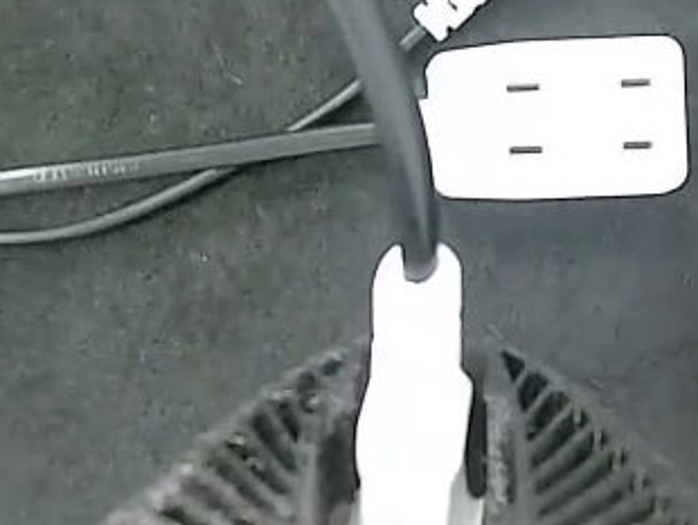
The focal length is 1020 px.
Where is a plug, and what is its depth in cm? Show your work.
Location: (410, 458)
Endpoints: (356, 436), (468, 450)
Size in the image = √((468 - 356)² + (450 - 436)²) = 113 px
Real size ≈ 1.3 cm
Depth = focal length × real size / size in the image = 1020 × 1.3 / 113 = 11.7 cm
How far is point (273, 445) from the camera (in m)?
0.109
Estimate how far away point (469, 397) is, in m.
0.123
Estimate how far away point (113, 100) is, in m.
0.207
